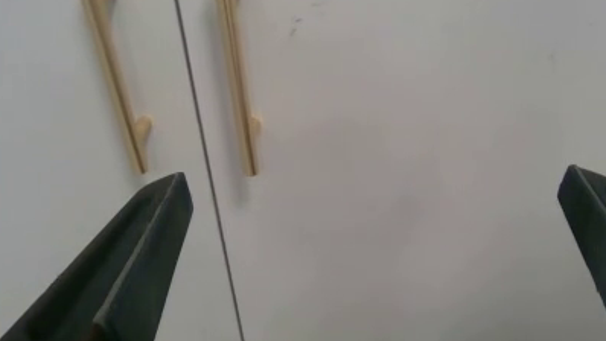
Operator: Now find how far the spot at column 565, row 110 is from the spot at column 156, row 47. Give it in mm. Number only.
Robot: 277
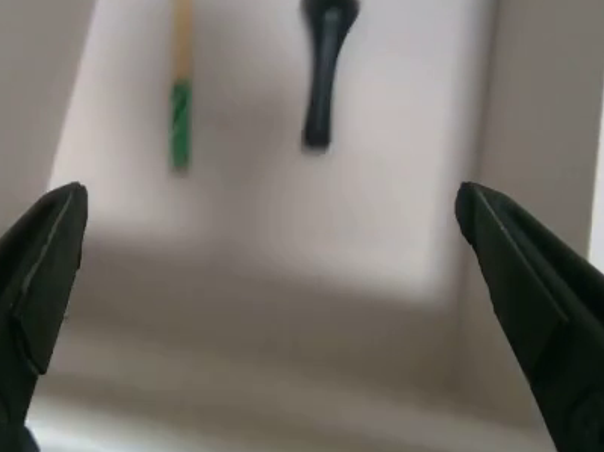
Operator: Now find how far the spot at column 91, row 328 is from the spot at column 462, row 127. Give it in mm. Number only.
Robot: 334
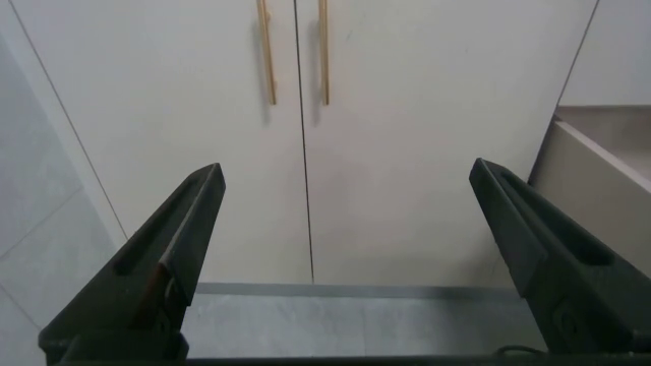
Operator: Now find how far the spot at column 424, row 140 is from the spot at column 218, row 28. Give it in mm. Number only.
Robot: 367
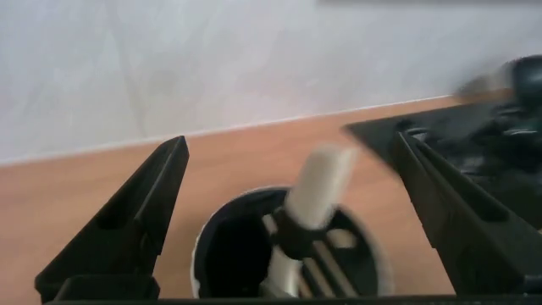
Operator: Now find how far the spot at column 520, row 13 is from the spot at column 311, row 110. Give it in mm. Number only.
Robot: 687
